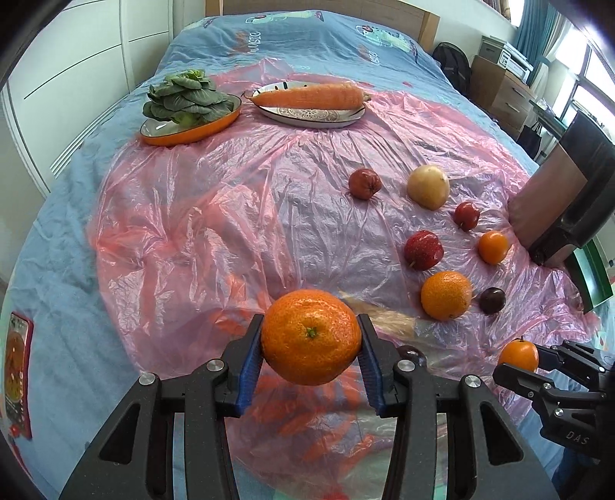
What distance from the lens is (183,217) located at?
18.3 centimetres

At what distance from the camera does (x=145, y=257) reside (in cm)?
15.6

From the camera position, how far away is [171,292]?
0.458 ft

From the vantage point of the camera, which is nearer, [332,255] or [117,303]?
[117,303]

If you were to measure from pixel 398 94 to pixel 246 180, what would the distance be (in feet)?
1.482

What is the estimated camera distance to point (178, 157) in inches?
9.19

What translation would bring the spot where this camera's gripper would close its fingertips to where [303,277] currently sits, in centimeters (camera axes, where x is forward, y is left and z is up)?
(4.2, 0.3, 2.2)

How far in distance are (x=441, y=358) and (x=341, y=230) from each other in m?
0.136

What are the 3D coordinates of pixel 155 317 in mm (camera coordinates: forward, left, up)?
(127, 100, -37)

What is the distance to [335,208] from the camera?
0.690ft

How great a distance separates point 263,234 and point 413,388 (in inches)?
5.95

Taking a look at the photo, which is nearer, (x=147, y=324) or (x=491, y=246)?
(x=147, y=324)

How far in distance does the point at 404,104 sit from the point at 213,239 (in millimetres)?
488

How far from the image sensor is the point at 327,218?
203 millimetres

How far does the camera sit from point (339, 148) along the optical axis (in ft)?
0.882

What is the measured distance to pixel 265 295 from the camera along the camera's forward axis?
0.526 ft

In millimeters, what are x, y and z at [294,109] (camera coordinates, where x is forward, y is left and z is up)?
(311, 22, 232)

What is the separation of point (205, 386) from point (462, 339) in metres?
0.193

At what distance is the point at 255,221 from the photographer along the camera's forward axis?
187mm

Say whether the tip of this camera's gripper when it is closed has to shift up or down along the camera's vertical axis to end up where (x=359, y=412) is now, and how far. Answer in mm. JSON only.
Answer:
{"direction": "down", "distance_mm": 66}

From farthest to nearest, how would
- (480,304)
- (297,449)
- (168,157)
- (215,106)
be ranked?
(215,106) > (168,157) > (480,304) > (297,449)

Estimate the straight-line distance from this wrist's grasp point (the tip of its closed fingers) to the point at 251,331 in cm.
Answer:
3.9

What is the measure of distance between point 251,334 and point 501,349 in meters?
0.220

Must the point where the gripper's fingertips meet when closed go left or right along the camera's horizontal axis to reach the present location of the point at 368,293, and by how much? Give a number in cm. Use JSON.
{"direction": "right", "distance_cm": 4.6}

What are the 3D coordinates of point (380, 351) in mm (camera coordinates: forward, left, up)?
(88, -29, -37)

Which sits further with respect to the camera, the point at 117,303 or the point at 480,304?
the point at 480,304

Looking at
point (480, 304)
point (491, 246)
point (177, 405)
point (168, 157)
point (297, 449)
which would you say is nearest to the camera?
point (177, 405)
